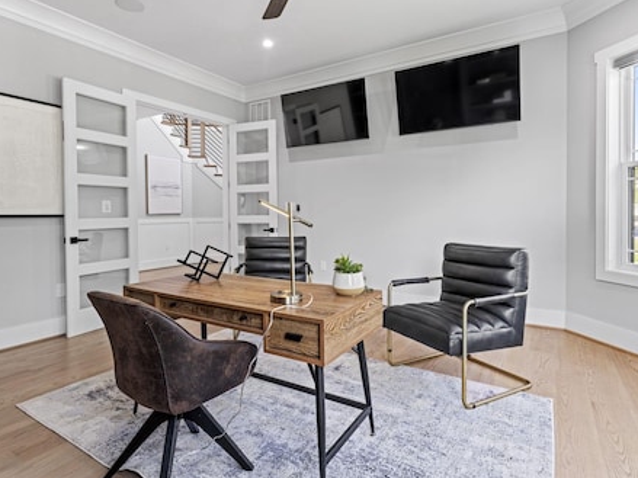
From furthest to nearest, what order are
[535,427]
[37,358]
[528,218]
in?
[528,218] > [37,358] > [535,427]

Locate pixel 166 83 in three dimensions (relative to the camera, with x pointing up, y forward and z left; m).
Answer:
(1.79, 4.31, 1.75)

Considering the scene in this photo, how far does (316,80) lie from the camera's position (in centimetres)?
472

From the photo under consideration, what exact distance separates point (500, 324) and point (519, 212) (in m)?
1.74

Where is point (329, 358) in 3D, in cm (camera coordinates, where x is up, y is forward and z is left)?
(-46, 151, -4)

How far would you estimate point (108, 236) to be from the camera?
12.6 feet

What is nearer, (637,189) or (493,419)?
(493,419)

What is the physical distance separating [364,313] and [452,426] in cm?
85

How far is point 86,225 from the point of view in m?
3.58

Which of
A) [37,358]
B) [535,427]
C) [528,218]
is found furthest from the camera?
[528,218]

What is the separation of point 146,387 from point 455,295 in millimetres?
2156

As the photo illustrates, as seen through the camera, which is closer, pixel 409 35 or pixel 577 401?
pixel 577 401

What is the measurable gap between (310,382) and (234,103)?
4033 mm

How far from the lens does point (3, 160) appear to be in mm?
3048

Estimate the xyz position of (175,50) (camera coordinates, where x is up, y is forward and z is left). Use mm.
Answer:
(2046, 4030, 1553)

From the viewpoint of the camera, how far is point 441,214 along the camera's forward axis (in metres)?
4.10

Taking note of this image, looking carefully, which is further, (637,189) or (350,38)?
(350,38)

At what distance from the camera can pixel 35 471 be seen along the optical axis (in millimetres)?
1750

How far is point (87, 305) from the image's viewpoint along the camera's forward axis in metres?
3.59

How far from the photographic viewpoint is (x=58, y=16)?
3.25m

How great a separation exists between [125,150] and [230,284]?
8.29 feet

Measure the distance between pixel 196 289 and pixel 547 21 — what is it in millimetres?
3782

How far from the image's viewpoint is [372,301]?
1.87m
